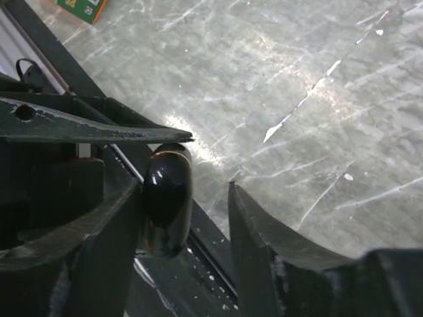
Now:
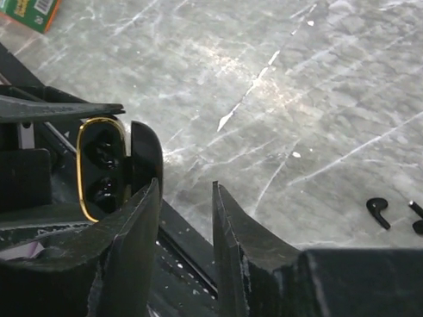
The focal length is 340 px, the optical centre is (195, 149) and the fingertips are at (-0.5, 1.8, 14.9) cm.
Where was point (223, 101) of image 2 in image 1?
[272, 110]
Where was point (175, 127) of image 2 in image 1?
[218, 134]
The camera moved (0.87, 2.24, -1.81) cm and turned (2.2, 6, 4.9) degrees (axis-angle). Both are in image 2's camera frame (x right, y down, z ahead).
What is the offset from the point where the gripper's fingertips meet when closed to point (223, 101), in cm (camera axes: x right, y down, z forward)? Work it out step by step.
Same point in image 1: (272, 110)
Lens distortion: small
Corrected for the turn = (272, 110) rotated by (-2.2, -6, -4.9) degrees = (232, 119)
Parallax in y = 119 − 101 = 18 px
Pixels from centre = 119 − 149 = -30 px
Depth = (focal length × move down − pixels from centre × move ahead) / parallax = (340 × 2.24 − (-30) × (-1.81)) / 18 = (761.6 − 54.3) / 18 = 707.3 / 18 = 39.3 cm
Right of the camera = (x − centre x) × depth / focal length = (223 − 195) × 39.3 / 340 = 3.2 cm
Down from the camera = (y − centre y) × depth / focal length = (101 − 149) × 39.3 / 340 = -5.5 cm
Offset = (right, down, depth) − fingertips = (3.2, -5.5, 39.3) − (-0.5, 1.8, 14.9) = (3.7, -7.3, 24.4) cm
Between the fingers? no
